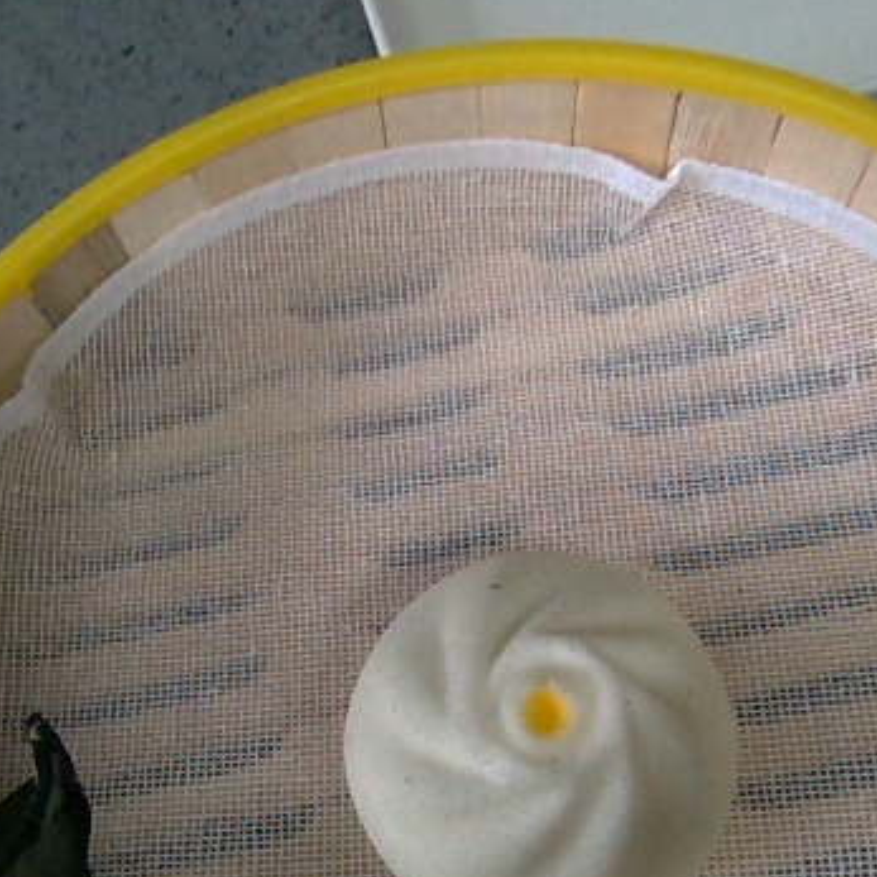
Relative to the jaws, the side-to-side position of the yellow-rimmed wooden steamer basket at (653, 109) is 3.3 centimetres to the right.
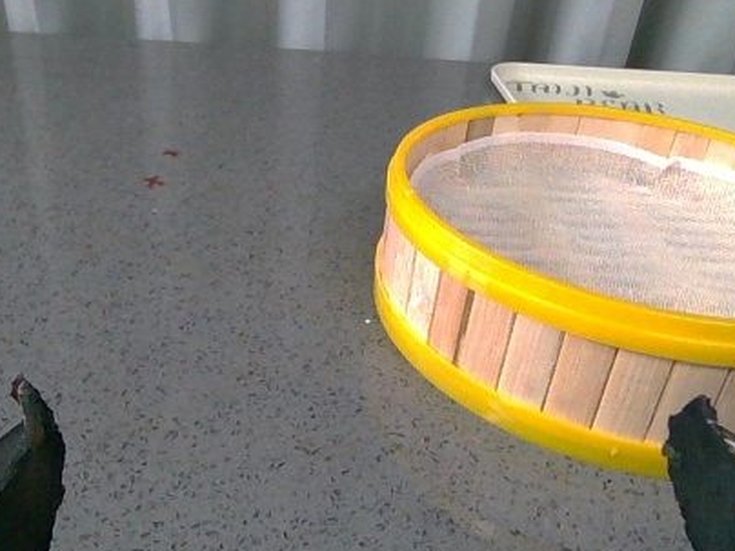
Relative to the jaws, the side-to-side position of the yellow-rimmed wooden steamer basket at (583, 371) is 9.2 centimetres to the right.
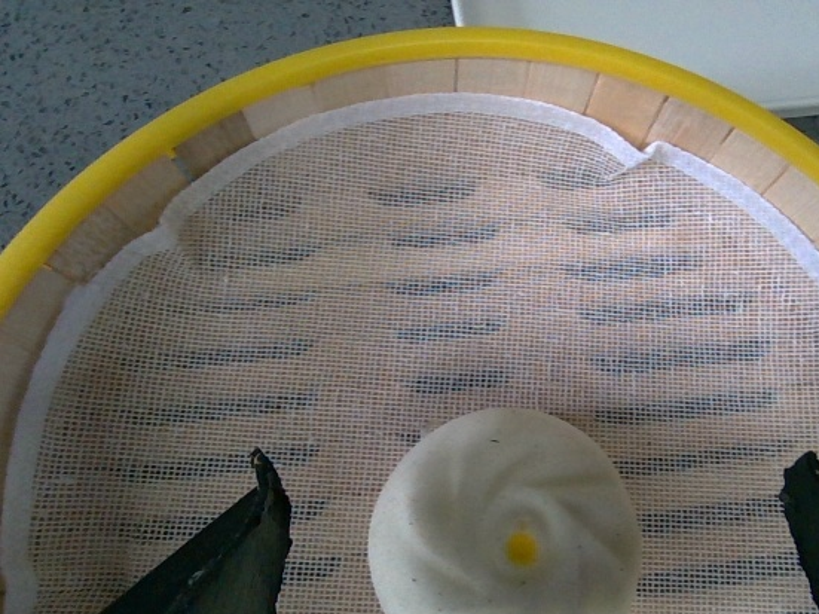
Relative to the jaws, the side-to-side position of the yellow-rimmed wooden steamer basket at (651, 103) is 3.3 centimetres to the right.
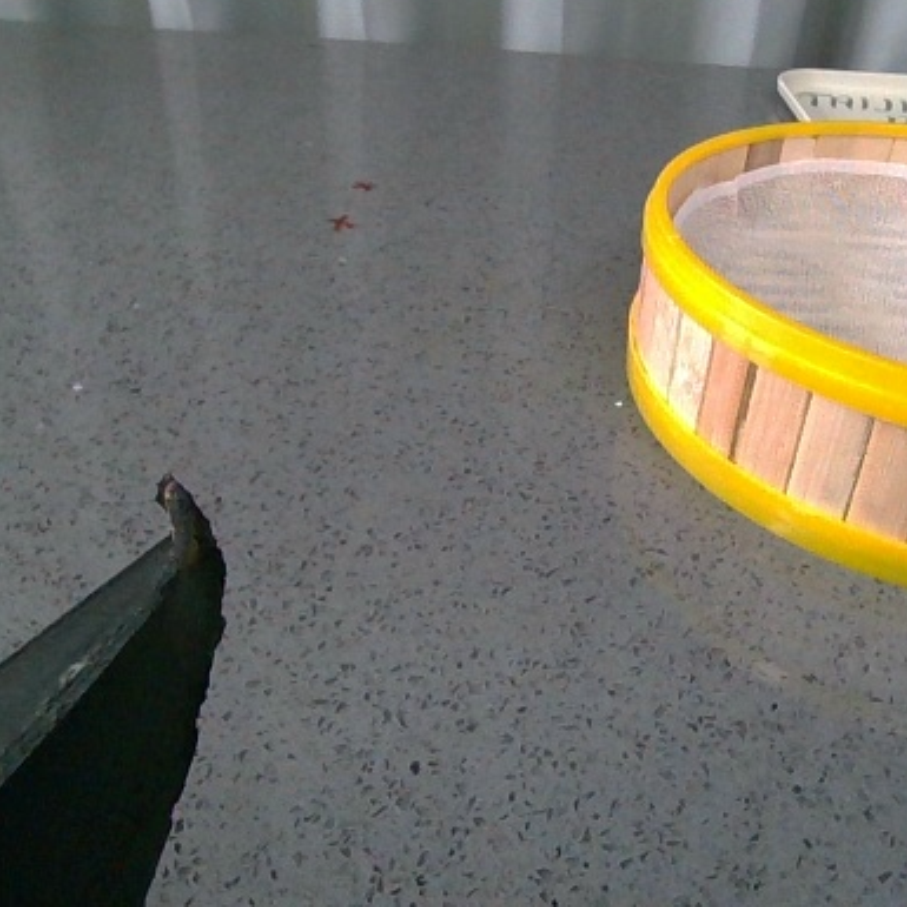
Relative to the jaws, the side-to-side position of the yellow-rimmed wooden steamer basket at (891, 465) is 9.1 centimetres to the right.
